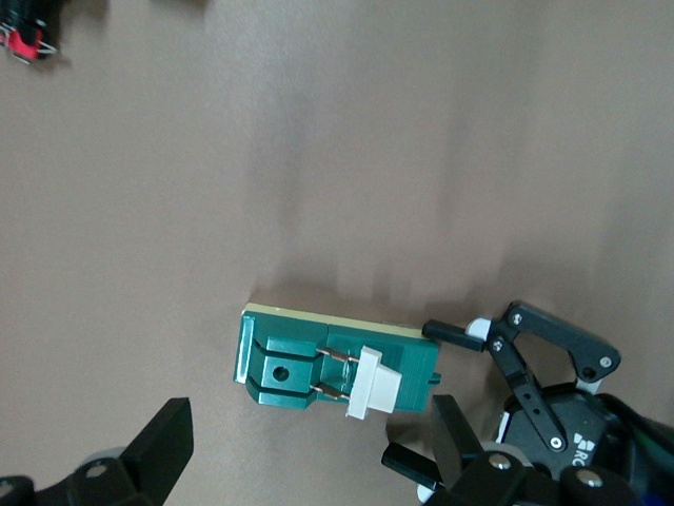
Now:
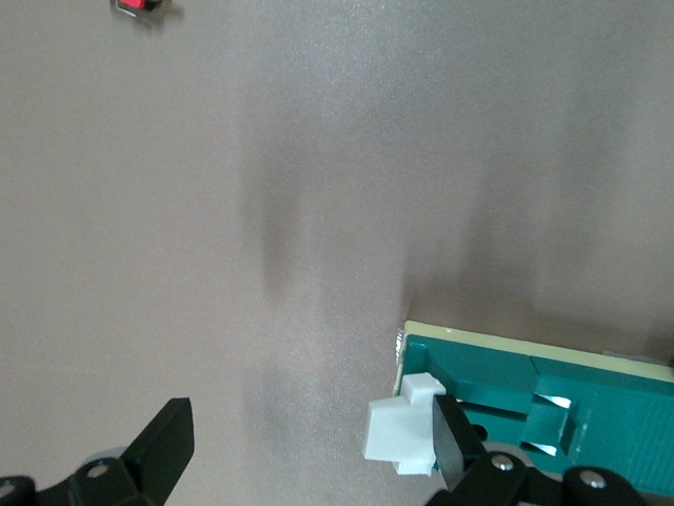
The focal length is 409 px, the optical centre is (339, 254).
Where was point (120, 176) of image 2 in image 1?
[13, 187]
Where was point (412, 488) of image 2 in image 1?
[257, 433]
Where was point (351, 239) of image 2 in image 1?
[206, 242]
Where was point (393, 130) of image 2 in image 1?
[236, 164]
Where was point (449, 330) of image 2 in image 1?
[277, 308]
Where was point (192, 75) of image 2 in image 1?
[80, 112]
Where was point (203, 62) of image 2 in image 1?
[90, 103]
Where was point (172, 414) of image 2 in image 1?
on the gripper
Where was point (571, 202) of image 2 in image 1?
[357, 220]
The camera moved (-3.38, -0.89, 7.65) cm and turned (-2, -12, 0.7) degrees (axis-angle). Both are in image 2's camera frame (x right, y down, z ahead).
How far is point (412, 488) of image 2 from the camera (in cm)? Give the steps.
Same point in image 1: (257, 433)
Lens distortion: small
Without the rotation = (257, 433) rotated by (2, 12, -0.7) degrees = (346, 413)
Shift in y = 413 - 488 = -75 px
Pixels from centre = 413 - 254 = 159 px
Depth = (focal length * move down - pixels from centre * move ahead) / shift = (409 * (-0.89) - 159 * 7.65) / (-75) = (-364.01 - 1216.35) / (-75) = -1580.36 / (-75) = 21.1 cm
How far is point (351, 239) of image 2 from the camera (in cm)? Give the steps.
Same point in image 1: (206, 242)
Lens distortion: small
Without the rotation = (206, 242) rotated by (2, 12, -0.7) degrees = (296, 230)
Shift in x = 296 - 351 = -55 px
Pixels from centre = 296 - 339 = -43 px
Depth = (focal length * move right - pixels from centre * move ahead) / shift = (409 * (-3.38) - (-43) * 7.65) / (-55) = (-1382.42 - (-328.95)) / (-55) = -1053.47 / (-55) = 19.2 cm
